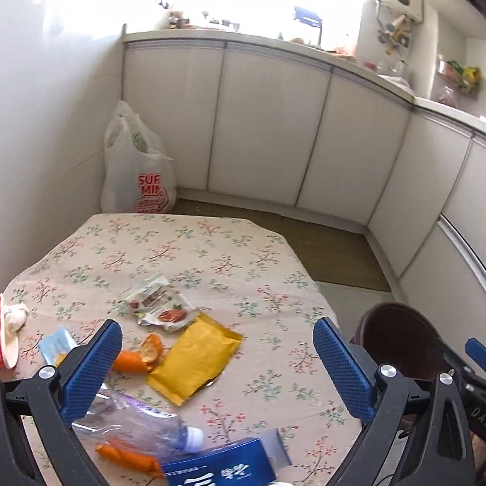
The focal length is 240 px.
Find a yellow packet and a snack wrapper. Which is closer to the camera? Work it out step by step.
Yellow packet: at (195, 359), depth ≈ 28.2 cm
Snack wrapper: at (160, 303), depth ≈ 34.6 cm
Comparison: 28.2 < 34.6
Answer: yellow packet
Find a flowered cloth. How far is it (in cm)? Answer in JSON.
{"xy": [183, 247], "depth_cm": 46.0}
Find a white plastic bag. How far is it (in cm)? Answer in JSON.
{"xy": [133, 170], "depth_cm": 76.3}
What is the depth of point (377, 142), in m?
0.75
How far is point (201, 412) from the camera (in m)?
0.24
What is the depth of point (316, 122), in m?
0.76
